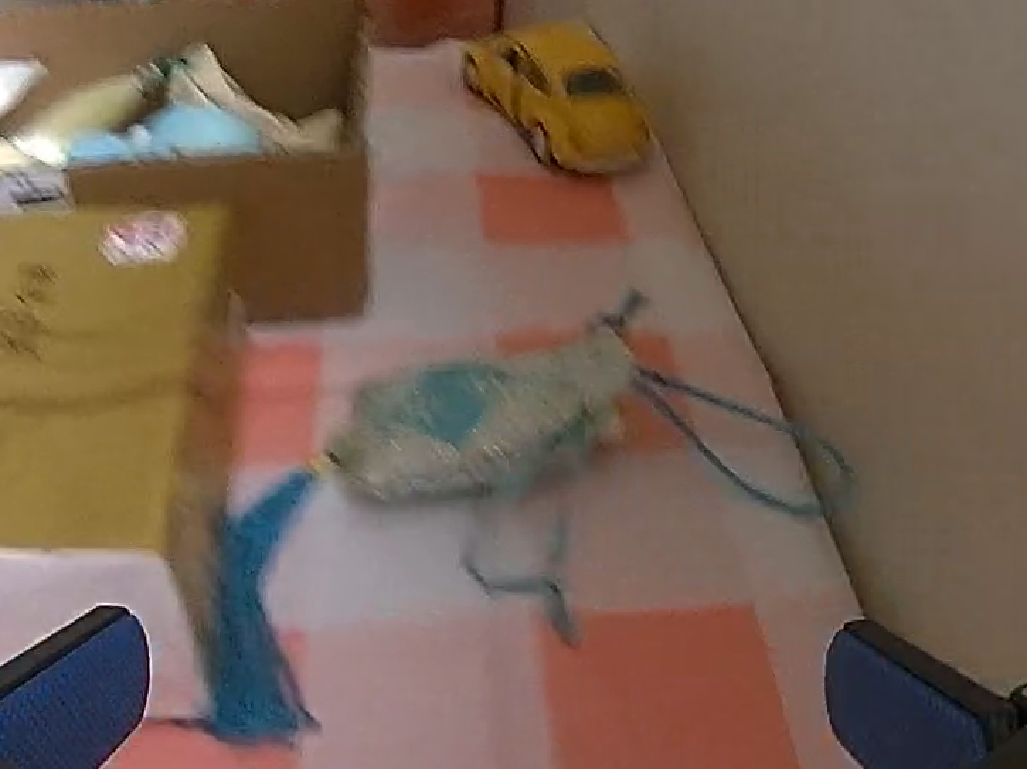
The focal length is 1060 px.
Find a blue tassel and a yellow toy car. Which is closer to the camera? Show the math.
Blue tassel: pixel (252, 628), depth ≈ 24.5 cm
Yellow toy car: pixel (557, 97), depth ≈ 42.2 cm
Compare the depths: 24.5 < 42.2
Answer: blue tassel
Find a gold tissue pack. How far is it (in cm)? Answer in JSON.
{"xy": [33, 373], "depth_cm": 22.5}
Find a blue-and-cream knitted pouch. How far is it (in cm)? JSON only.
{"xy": [486, 429], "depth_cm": 27.1}
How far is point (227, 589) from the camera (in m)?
0.25
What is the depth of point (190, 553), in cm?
21.4
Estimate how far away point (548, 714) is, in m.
0.23
